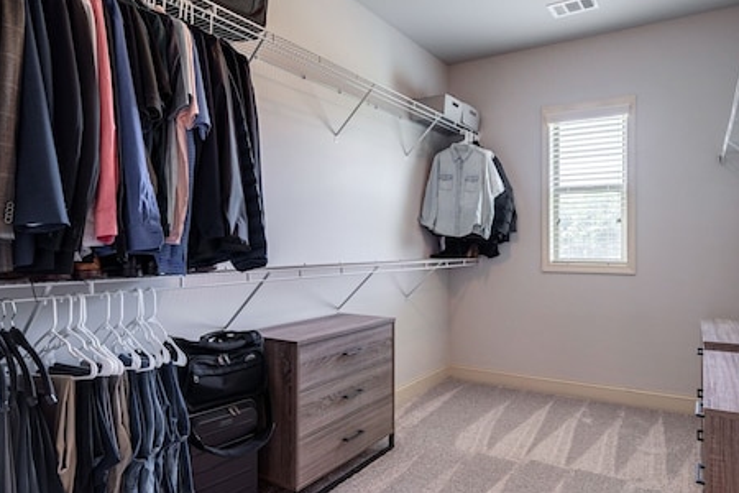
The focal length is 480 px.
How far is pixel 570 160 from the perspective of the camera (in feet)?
11.5

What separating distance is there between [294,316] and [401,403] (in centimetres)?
123

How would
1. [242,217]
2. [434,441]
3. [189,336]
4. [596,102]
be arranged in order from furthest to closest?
[596,102]
[434,441]
[189,336]
[242,217]

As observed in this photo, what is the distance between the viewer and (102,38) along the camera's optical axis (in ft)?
4.69

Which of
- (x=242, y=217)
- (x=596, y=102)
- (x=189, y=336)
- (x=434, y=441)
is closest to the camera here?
(x=242, y=217)

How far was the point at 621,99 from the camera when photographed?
127 inches

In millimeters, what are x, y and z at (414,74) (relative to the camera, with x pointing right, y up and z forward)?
(358, 1304, 3628)

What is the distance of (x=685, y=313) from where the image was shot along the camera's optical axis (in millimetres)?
3004

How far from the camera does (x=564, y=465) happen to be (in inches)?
93.4

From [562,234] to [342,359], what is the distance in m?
2.12

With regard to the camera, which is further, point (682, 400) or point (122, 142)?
point (682, 400)

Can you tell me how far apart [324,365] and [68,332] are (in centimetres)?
97

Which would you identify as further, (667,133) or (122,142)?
(667,133)

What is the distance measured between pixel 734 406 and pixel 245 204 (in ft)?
5.46

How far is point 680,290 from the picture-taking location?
302cm

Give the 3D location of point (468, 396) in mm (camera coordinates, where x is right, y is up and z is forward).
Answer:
(752, -1120, 3513)

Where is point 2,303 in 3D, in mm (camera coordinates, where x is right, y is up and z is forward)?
(-1034, -162, 1506)

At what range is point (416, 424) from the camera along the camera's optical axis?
3032 millimetres

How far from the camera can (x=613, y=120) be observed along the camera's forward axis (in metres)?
3.30

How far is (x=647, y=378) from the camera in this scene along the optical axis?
3131 mm

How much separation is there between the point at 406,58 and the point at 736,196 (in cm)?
244

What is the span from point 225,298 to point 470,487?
1.45m
